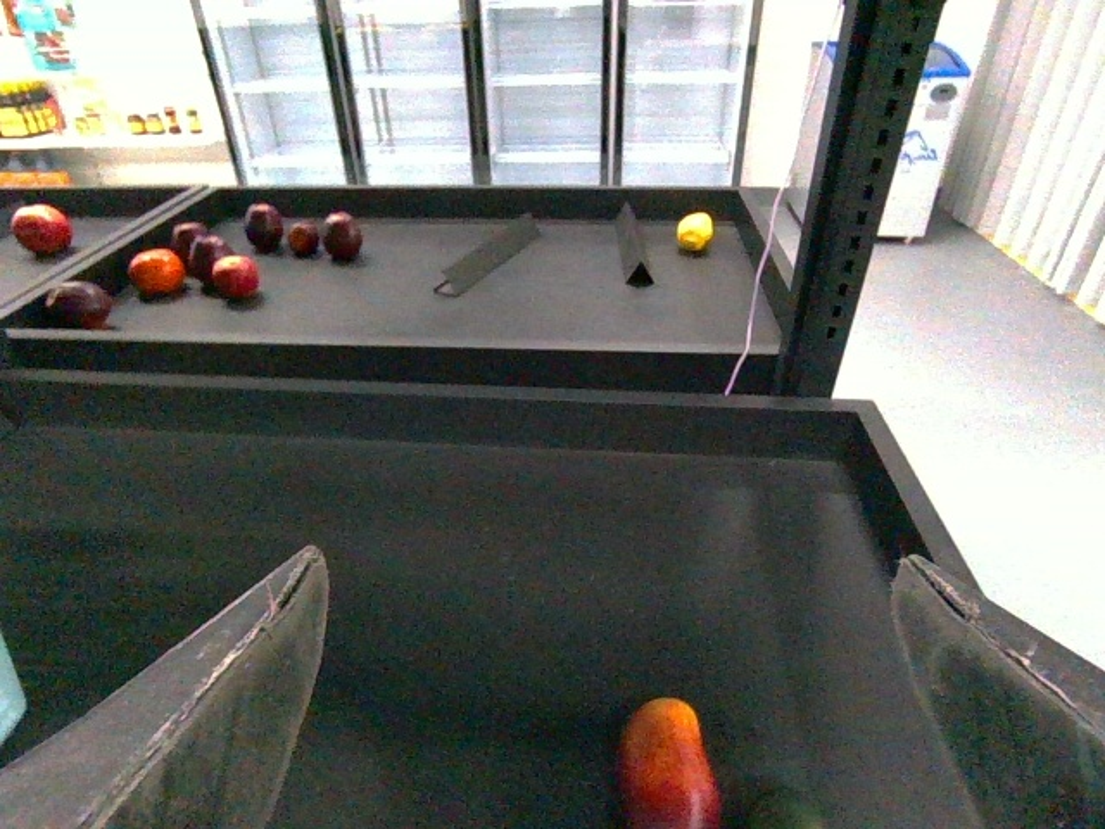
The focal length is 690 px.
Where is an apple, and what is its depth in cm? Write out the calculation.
Pixel: (40, 225)
Edges: (41, 204), (41, 254)
Apparent span = 254 - 204 = 50 px
Physical span ≈ 9.8 cm
Depth = focal length * physical span / apparent span = 690 * 9.8 / 50 = 135.2 cm
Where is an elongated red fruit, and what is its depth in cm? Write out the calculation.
Pixel: (665, 776)
Edges: (618, 770), (706, 761)
Apparent span = sqrt((706 - 618)^2 + (770 - 761)^2) = 88 px
Physical span ≈ 5.9 cm
Depth = focal length * physical span / apparent span = 690 * 5.9 / 88 = 46.3 cm
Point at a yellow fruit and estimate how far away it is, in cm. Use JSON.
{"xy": [696, 228], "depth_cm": 129.5}
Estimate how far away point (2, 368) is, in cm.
87.8
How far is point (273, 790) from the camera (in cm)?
8.3
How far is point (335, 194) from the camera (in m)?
1.502
